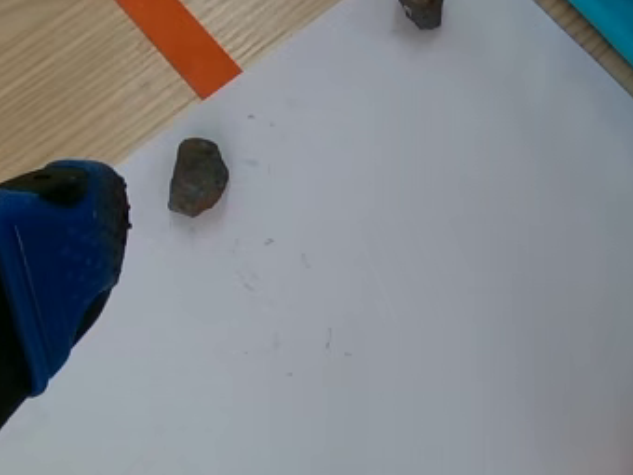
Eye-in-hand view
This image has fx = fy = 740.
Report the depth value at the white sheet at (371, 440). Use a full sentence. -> Along the camera's viewing axis, the white sheet at (371, 440) is 10.1 inches out.
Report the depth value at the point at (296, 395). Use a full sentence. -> Along the camera's viewing axis, the point at (296, 395) is 10.2 inches out.
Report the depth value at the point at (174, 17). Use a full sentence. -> Along the camera's viewing axis, the point at (174, 17) is 11.5 inches out.
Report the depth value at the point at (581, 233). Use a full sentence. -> Along the camera's viewing axis, the point at (581, 233) is 11.0 inches out.
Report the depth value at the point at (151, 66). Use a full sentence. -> Along the camera's viewing axis, the point at (151, 66) is 11.3 inches out.
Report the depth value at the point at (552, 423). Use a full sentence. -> Along the camera's viewing axis, the point at (552, 423) is 10.3 inches out.
